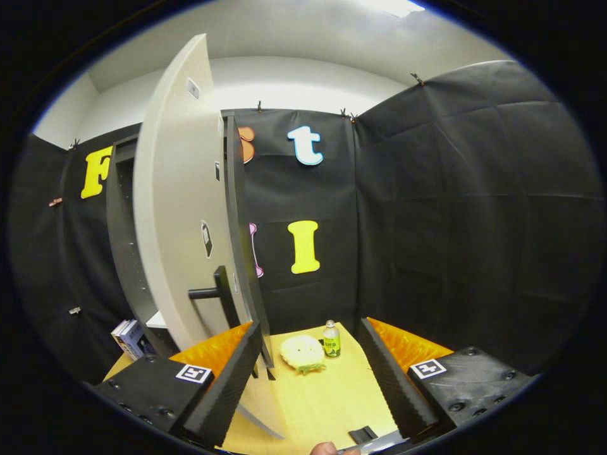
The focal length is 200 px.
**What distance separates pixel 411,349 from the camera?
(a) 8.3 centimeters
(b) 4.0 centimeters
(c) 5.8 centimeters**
(a) 8.3 centimeters

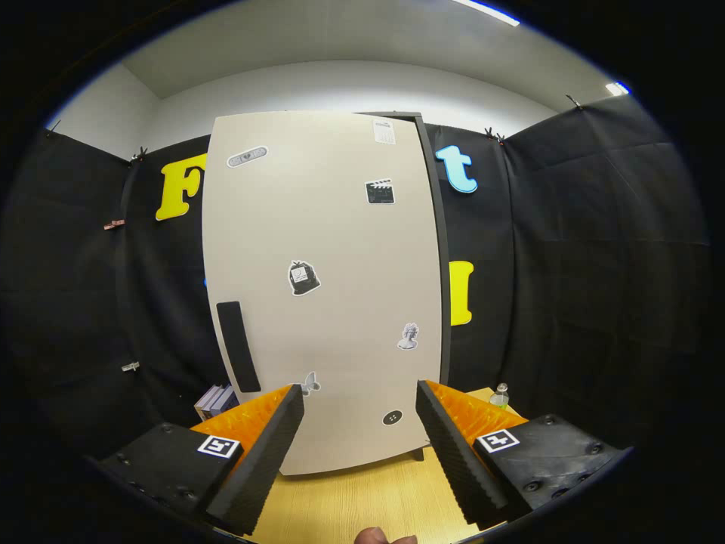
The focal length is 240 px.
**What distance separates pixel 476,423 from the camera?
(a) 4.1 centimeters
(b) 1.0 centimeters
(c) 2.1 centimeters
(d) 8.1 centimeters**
(d) 8.1 centimeters

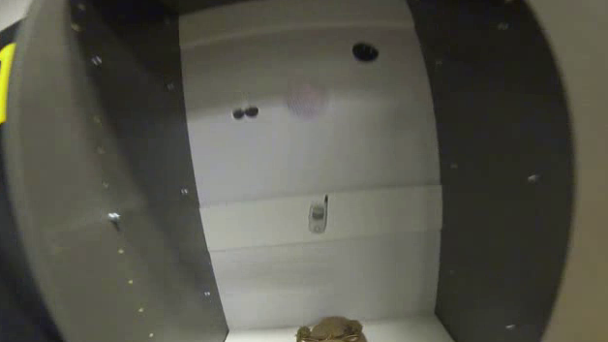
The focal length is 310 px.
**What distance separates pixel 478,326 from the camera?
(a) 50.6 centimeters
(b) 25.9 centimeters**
(b) 25.9 centimeters

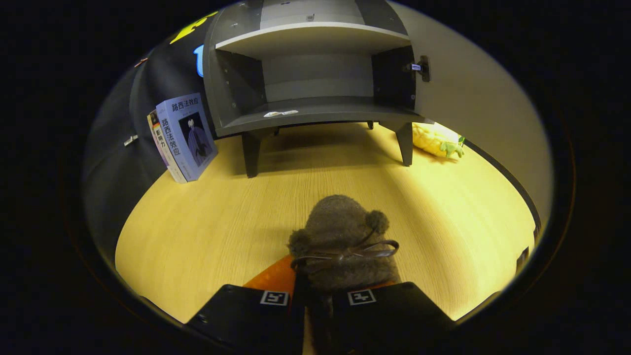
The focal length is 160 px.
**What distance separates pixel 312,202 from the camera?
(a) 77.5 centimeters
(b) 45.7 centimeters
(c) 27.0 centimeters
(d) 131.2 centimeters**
(c) 27.0 centimeters

